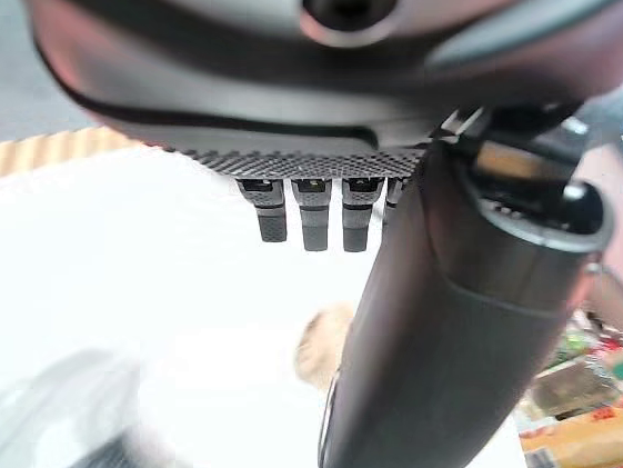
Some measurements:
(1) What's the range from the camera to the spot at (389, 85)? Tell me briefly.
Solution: From the viewpoint of this photo, the spot at (389, 85) is 4.9 centimetres away.
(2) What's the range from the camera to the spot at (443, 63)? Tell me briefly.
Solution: From the viewpoint of this photo, the spot at (443, 63) is 4.5 centimetres away.
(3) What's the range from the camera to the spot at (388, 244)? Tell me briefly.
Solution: From the viewpoint of this photo, the spot at (388, 244) is 7.6 centimetres away.
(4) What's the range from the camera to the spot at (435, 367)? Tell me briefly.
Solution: From the viewpoint of this photo, the spot at (435, 367) is 6.8 centimetres away.
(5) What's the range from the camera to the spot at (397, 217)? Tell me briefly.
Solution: From the viewpoint of this photo, the spot at (397, 217) is 7.2 centimetres away.
